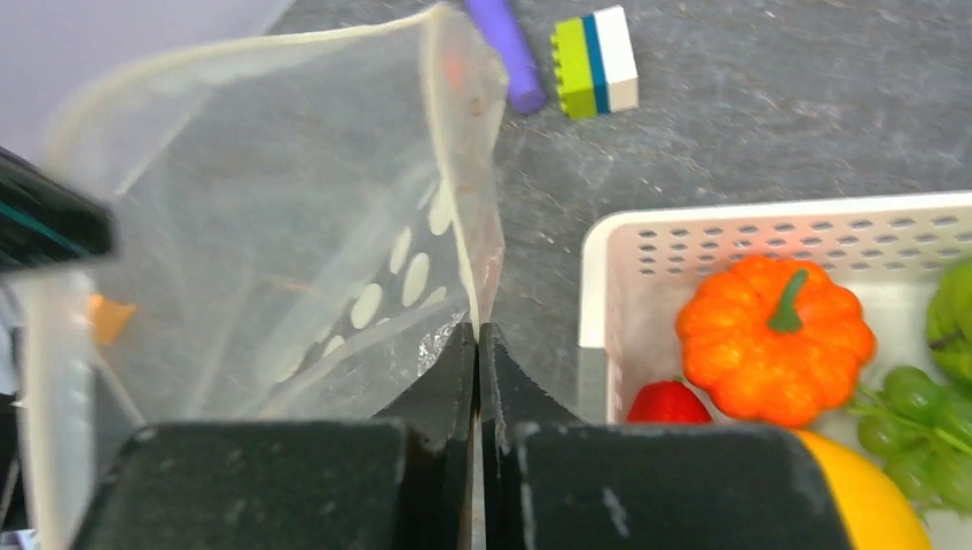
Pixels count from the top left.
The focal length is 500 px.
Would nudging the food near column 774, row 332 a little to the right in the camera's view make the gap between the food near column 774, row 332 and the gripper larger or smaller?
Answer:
larger
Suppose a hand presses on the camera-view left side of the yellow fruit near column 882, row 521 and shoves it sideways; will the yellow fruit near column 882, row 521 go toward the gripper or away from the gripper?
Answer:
away from the gripper
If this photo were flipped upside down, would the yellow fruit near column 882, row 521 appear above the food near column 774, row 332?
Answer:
yes
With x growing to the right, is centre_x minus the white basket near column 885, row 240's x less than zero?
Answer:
yes
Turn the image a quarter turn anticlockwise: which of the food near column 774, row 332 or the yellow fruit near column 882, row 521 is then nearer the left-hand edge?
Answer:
the food
